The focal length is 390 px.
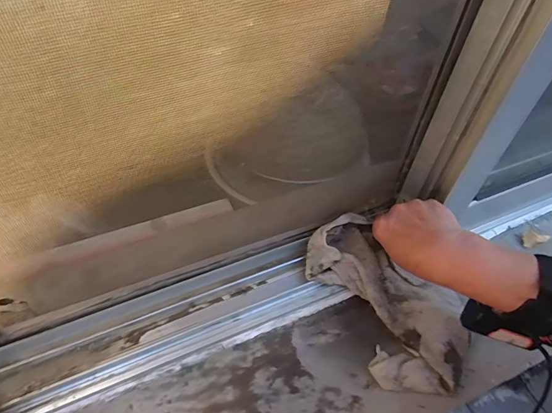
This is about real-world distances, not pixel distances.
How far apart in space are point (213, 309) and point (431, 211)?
0.257 meters

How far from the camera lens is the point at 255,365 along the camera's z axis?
0.419 m

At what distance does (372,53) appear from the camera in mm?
905

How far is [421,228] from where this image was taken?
0.386m

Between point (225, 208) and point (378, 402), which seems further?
point (225, 208)

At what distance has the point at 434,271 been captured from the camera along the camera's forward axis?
36.8 cm

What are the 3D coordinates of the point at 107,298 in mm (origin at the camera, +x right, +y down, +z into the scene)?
(-179, 98, 419)

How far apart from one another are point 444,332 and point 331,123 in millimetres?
483

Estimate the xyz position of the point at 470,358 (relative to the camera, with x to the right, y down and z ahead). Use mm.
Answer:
(217, 169, 430)

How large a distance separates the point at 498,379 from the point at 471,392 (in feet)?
0.120

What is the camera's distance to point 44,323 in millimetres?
402

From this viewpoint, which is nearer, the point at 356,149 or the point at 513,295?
the point at 513,295

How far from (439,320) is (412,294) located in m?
0.043

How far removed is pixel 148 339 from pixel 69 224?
26.7 cm

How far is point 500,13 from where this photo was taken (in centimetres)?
30.3

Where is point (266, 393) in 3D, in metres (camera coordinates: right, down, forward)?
(-0.010, 0.193, 0.402)

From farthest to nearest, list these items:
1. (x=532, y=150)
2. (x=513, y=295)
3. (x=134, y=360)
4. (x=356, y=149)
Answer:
(x=356, y=149), (x=532, y=150), (x=134, y=360), (x=513, y=295)

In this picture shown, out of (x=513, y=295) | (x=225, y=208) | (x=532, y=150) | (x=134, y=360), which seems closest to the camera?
(x=513, y=295)

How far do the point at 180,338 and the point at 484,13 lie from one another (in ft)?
1.344

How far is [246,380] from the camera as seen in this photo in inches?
16.10

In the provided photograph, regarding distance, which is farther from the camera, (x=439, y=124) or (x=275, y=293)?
(x=275, y=293)

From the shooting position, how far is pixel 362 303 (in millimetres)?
463

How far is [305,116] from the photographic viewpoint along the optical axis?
0.779m
